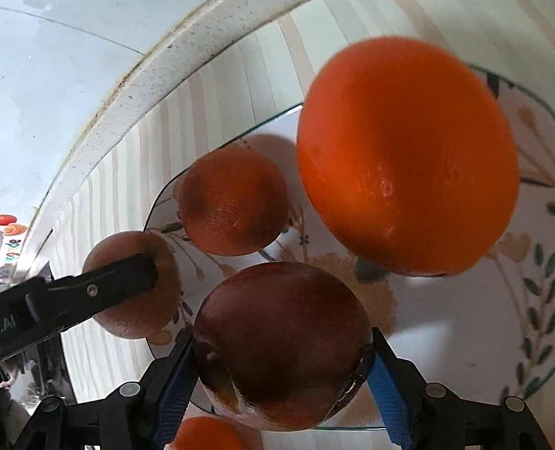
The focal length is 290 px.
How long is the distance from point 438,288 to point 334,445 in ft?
0.361

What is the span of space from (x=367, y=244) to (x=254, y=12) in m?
0.202

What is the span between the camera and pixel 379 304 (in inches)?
5.00

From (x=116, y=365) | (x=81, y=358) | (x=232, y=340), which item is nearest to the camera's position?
(x=232, y=340)

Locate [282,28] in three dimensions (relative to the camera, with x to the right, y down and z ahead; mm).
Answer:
(3, -147, 183)

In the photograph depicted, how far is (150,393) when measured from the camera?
0.213ft

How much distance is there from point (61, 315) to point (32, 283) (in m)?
0.015

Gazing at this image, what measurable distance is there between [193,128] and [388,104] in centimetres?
19.1

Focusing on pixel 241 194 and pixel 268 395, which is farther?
pixel 241 194

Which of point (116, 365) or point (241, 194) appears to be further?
point (116, 365)

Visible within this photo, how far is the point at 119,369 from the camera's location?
269mm

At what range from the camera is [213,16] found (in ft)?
0.582

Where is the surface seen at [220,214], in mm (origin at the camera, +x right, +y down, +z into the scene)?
(-24, -5, 124)

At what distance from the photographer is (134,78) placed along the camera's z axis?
21.8 centimetres

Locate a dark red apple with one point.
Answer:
(282, 342)

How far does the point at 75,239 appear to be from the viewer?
0.359 meters

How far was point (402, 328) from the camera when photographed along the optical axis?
0.390ft

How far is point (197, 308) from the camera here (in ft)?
0.621
